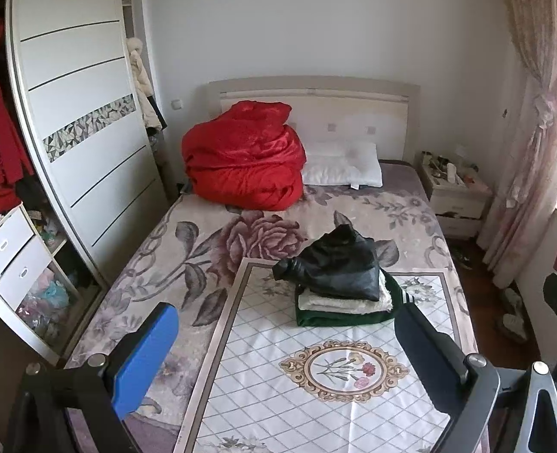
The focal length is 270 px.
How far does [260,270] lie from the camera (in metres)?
1.077

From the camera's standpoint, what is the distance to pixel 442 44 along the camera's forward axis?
4.007ft

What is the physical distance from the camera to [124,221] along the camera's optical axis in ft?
5.724

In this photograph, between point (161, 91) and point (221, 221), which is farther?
point (161, 91)

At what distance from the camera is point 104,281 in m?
1.569

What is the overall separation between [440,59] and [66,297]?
10.059 feet

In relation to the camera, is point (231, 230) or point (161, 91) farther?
point (161, 91)

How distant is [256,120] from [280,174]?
351 mm

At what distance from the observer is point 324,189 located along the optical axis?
4.983 ft

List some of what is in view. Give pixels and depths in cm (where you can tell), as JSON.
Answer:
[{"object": "black jacket", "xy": [334, 265], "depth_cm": 83.6}, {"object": "cream garment", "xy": [343, 304], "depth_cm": 79.0}, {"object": "open wardrobe", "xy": [3, 175]}, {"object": "white patterned cloth", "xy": [304, 400], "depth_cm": 64.2}, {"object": "red quilt", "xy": [244, 162], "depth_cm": 129.2}, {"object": "white pillow", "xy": [343, 167], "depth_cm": 155.6}]

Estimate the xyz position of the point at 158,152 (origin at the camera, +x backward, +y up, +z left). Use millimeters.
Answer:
(-2096, 652, 1065)

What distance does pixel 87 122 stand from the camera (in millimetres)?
1279

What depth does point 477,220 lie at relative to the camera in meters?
1.547

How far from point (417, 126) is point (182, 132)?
1.867 metres

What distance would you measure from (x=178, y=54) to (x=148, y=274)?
1644mm

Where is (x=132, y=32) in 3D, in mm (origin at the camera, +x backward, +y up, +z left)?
(-1437, 1535, 1178)

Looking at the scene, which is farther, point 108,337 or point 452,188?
point 452,188

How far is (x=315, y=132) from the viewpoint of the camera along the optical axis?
5.668ft
